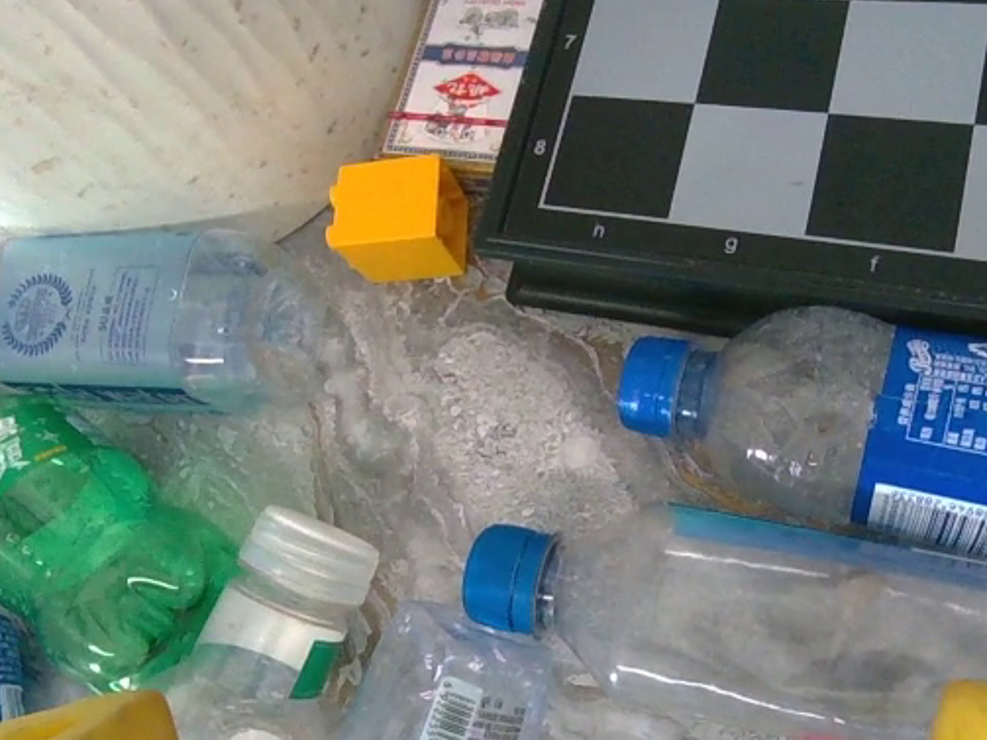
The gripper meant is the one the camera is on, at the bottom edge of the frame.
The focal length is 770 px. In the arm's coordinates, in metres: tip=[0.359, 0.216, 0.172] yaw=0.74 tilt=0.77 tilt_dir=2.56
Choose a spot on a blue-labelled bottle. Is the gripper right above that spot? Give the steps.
Blue-labelled bottle: at (756, 625)
Going straight down, the gripper lands at: (652, 695)
Error right in the picture ≈ 0.026 m
Error up in the picture ≈ 0.015 m
Picture right, in the arm's axes = (cos(yaw), sin(yaw)) = (cos(0.74), sin(0.74)) = (0.738, 0.674)
Picture up, in the arm's axes = (-sin(yaw), cos(yaw)) = (-0.674, 0.738)
Move = error right × picture right + error up × picture up = 0.026 × (0.738, 0.674) + 0.015 × (-0.674, 0.738) = (0.009, 0.029) m
New position = tip + move = (0.359, 0.216) + (0.009, 0.029) = (0.368, 0.245) m
Distance to move = √(0.009² + 0.029²) = 0.030 m
Lined up (within 0.02 m)? 0.030 ≥ 0.02, so no
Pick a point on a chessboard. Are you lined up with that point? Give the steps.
Chessboard: at (901, 140)
Going straight down, the gripper lands at: (652, 695)
Error right in the picture ≈ 0.080 m
Error up in the picture ≈ 0.149 m
Picture right, in the arm's axes = (cos(yaw), sin(yaw)) = (cos(0.74), sin(0.74)) = (0.738, 0.674)
Picture up, in the arm's axes = (-sin(yaw), cos(yaw)) = (-0.674, 0.738)
Move = error right × picture right + error up × picture up = 0.080 × (0.738, 0.674) + 0.149 × (-0.674, 0.738) = (-0.041, 0.164) m
New position = tip + move = (0.359, 0.216) + (-0.041, 0.164) = (0.318, 0.380) m
Distance to move = √((-0.041)² + 0.164²) = 0.169 m
Lined up (within 0.02 m)? 0.169 ≥ 0.02, so no
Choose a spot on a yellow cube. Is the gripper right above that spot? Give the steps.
Yellow cube: at (399, 226)
Going straight down, the gripper lands at: (652, 695)
Error right in the picture ≈ -0.078 m
Error up in the picture ≈ 0.151 m
Picture right, in the arm's axes = (cos(yaw), sin(yaw)) = (cos(0.74), sin(0.74)) = (0.738, 0.674)
Picture up, in the arm's axes = (-sin(yaw), cos(yaw)) = (-0.674, 0.738)
Move = error right × picture right + error up × picture up = -0.078 × (0.738, 0.674) + 0.151 × (-0.674, 0.738) = (-0.159, 0.059) m
New position = tip + move = (0.359, 0.216) + (-0.159, 0.059) = (0.200, 0.275) m
Distance to move = √((-0.159)² + 0.059²) = 0.170 m
Lined up (within 0.02 m)? 0.170 ≥ 0.02, so no
